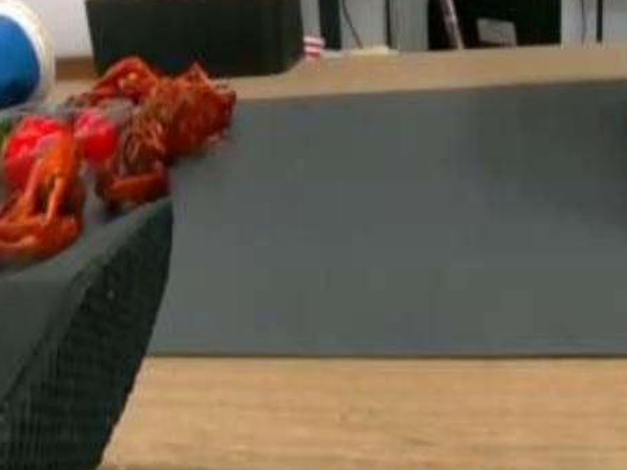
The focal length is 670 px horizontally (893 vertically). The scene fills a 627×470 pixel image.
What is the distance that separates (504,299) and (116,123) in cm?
31.5

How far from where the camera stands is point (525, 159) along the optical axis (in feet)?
1.275

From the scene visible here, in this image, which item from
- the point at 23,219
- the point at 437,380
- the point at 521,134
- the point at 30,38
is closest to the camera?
the point at 437,380

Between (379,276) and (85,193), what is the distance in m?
0.190

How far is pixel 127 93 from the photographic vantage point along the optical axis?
23.02 inches

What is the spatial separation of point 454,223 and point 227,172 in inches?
6.84

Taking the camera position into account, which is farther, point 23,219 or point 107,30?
point 107,30

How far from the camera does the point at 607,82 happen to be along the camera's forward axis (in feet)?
1.794

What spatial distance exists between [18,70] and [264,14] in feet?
0.822

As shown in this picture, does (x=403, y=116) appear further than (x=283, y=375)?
Yes

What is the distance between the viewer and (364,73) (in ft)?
2.389

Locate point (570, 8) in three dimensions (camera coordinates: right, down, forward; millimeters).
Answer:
(1049, -693, 2579)

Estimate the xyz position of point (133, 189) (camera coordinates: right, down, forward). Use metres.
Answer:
(-0.102, -0.020, 0.394)

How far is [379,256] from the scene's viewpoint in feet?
0.980

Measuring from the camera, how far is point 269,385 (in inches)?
8.81

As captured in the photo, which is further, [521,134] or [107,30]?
[107,30]

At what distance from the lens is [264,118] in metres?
0.563

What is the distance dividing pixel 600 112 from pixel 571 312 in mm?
270

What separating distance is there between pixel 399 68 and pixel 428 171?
13.68 inches

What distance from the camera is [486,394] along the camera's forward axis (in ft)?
0.661

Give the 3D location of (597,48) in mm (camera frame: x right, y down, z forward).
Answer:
(306, -151, 679)

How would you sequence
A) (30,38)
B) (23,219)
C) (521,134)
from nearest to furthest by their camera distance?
(23,219)
(521,134)
(30,38)

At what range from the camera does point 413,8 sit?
7.640ft
